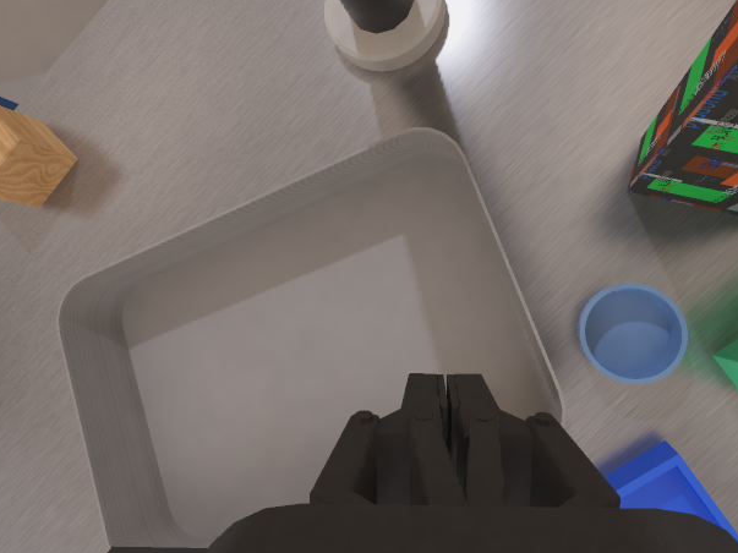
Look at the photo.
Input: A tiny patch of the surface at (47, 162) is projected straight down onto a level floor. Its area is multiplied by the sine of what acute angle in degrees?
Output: 0°.
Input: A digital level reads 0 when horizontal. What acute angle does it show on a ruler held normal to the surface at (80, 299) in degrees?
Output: 0°.
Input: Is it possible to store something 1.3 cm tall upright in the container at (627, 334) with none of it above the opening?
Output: Yes.
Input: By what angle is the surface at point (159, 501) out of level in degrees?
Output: 89°.
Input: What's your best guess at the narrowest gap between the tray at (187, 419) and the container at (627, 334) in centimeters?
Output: 2.1 cm.
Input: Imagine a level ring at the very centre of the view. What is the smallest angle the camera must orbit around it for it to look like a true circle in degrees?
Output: 18°.
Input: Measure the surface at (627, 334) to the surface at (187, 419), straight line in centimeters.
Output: 32.5 cm.
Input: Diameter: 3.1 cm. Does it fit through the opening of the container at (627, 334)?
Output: Yes.
